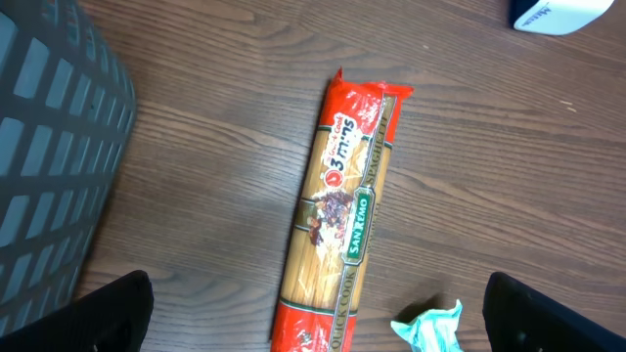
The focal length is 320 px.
Q1. How far away from the viewer does the surface at [552, 314] sit (mm)? Return JSON.
A1. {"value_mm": 68}

Q2. How far away from the viewer does the surface at [254, 152] sit (mm)? Return JSON.
A2. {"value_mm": 338}

Q3. How far away from the viewer does the surface at [448, 63] sit (mm)? Return JSON.
A3. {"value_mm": 379}

Q4. How far away from the viewer does the surface at [449, 154] sit (mm)? Return JSON.
A4. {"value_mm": 379}

Q5. How far away from the viewer does the surface at [413, 137] sit (mm)? Return JSON.
A5. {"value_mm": 371}

